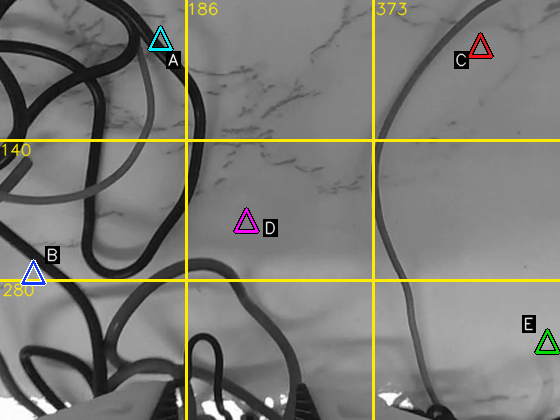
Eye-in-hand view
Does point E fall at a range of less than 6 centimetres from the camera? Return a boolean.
False

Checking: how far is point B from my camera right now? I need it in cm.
12.8

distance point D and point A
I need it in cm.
5.0

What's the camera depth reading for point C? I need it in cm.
12.5

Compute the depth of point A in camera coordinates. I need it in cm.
12.1

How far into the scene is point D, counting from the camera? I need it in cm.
12.9

